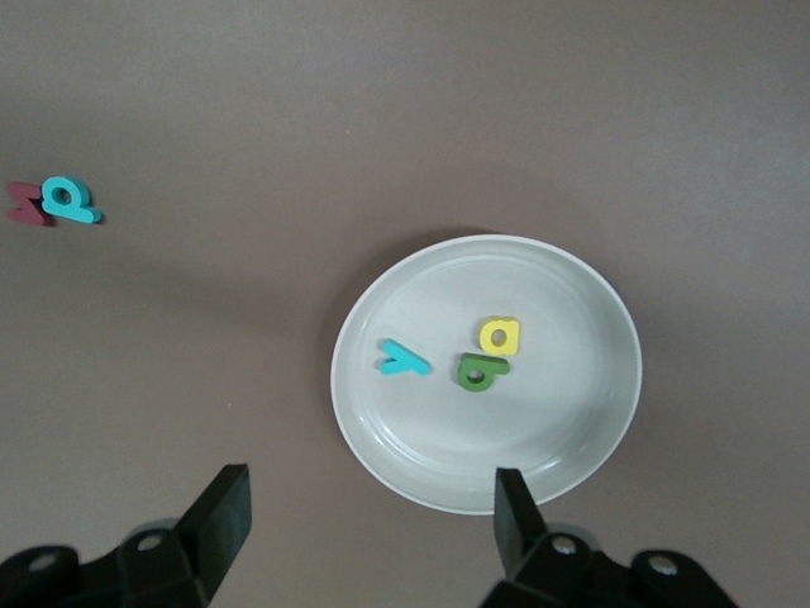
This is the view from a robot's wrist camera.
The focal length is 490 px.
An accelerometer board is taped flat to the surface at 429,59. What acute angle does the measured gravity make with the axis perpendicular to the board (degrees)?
roughly 0°

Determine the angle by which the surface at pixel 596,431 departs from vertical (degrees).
roughly 49°

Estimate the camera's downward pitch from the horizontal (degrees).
roughly 72°

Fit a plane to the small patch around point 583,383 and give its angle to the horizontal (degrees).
roughly 16°

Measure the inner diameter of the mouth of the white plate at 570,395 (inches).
roughly 7 inches

